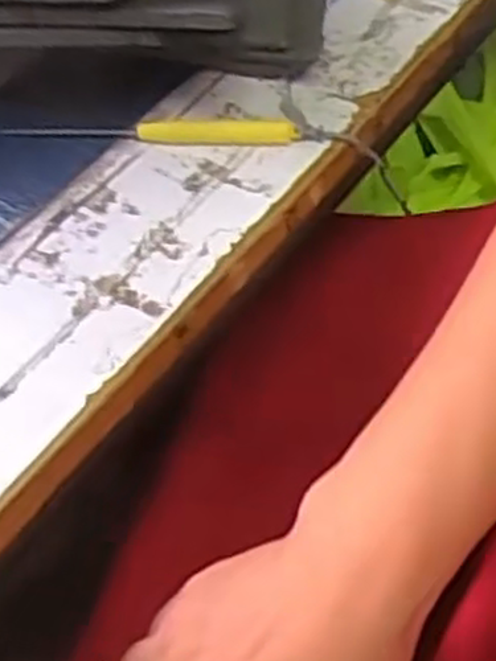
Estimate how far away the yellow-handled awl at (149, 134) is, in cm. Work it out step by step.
Endpoints: (0, 132), (300, 132)
Real size ≈ 14.3 cm
Apparent size = 300 - 0 = 300 px
Focal length ≈ 930 px
Depth = focal length · real size / apparent size = 930 · 14.3 / 300 = 44.3 cm
